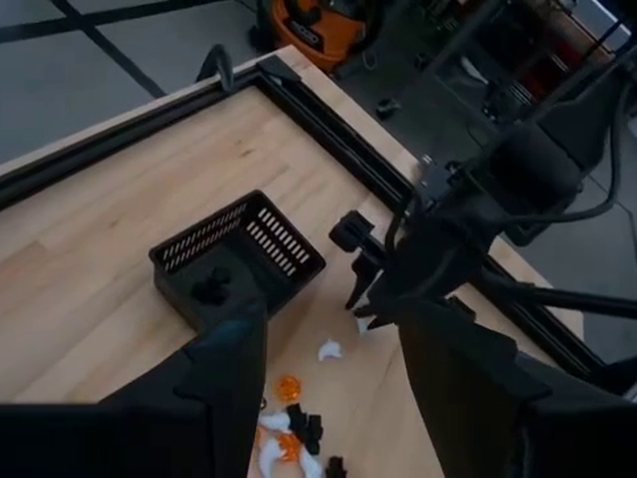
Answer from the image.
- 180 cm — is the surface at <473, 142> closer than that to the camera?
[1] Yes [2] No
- [2] No
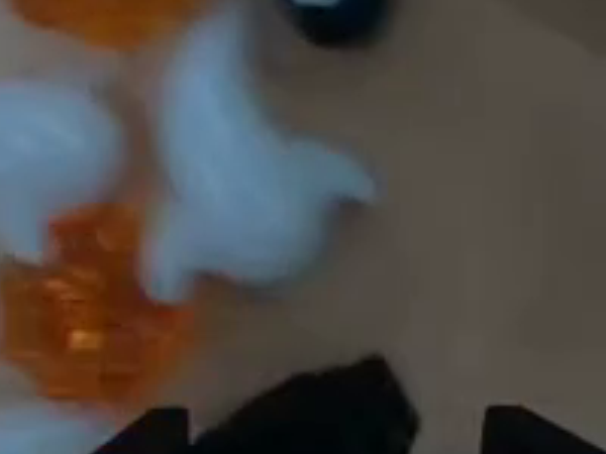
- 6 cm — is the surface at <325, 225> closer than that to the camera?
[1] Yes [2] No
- [2] No
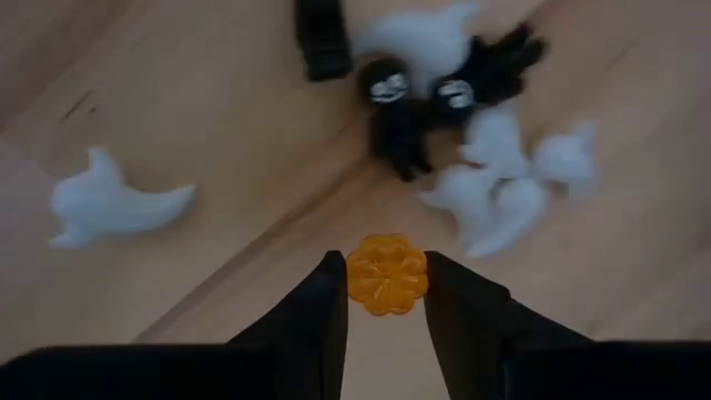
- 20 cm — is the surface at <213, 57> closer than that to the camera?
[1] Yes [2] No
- [1] Yes
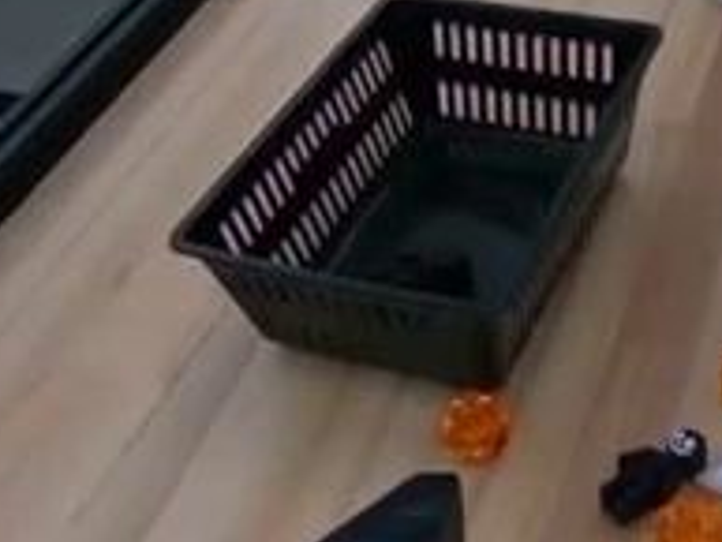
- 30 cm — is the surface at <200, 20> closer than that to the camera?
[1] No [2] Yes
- [1] No
